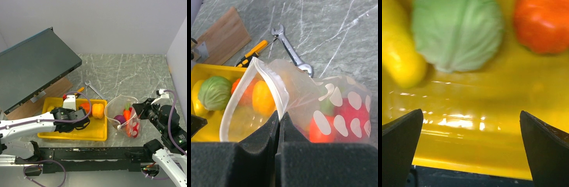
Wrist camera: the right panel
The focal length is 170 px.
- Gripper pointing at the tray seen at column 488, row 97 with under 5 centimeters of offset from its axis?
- no
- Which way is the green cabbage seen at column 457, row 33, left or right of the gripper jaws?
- My answer: left.
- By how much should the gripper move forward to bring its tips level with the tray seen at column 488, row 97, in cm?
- I'd say 7.1 centimeters.
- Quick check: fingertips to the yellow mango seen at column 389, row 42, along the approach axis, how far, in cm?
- About 8.1 centimeters along the axis.
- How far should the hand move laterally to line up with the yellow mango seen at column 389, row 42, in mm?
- 94 millimeters left or so.
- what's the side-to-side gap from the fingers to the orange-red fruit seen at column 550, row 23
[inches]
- About 3.1 inches right.
